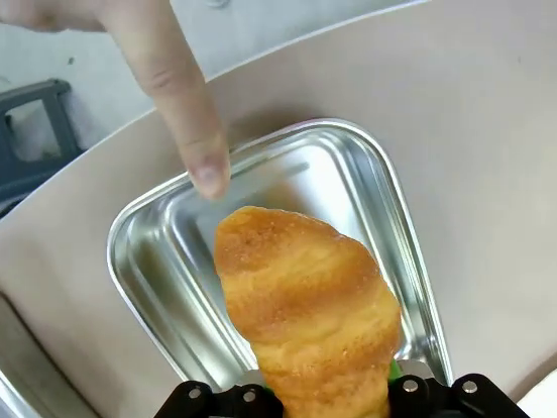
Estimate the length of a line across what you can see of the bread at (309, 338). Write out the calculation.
Actual size ≈ 4.6 cm
Edges: (257, 363), (396, 297)
Size in pixels = sqrt((396 - 257)^2 + (363 - 297)^2) = 154 px
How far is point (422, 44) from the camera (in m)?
0.166
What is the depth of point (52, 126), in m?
0.827
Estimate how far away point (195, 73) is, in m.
0.102
